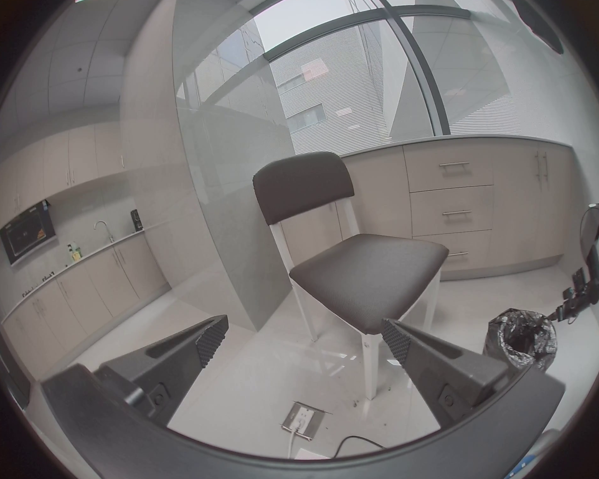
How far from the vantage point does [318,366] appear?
58.6cm

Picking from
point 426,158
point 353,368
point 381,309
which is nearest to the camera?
point 381,309

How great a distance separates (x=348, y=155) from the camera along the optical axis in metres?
0.73

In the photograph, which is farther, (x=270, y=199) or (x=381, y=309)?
(x=270, y=199)

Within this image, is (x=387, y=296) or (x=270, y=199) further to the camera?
(x=270, y=199)

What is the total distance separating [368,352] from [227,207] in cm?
77.9

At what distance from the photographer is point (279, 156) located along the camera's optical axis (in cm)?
115.0

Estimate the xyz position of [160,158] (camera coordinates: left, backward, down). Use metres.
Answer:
(0.729, -0.645, -0.426)

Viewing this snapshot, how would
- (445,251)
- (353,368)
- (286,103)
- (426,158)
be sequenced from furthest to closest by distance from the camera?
1. (286,103)
2. (426,158)
3. (353,368)
4. (445,251)

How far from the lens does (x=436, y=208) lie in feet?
2.09

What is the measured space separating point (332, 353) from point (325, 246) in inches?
22.95

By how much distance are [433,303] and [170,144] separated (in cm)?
126.8

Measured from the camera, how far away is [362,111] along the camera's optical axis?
3.386 ft

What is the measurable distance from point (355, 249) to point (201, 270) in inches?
31.99

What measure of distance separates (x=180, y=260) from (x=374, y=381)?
121.6cm

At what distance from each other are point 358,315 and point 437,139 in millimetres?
797

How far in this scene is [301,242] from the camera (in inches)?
41.26

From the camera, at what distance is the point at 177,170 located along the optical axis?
61.0 centimetres

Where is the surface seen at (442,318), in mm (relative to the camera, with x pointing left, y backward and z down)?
(-676, -576, 378)

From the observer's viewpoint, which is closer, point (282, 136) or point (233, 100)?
point (233, 100)

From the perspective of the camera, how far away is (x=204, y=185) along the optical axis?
24.91 inches

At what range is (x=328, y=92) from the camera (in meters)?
1.05

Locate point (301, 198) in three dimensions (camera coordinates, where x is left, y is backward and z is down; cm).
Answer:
(-0.5, -54.4, -13.7)
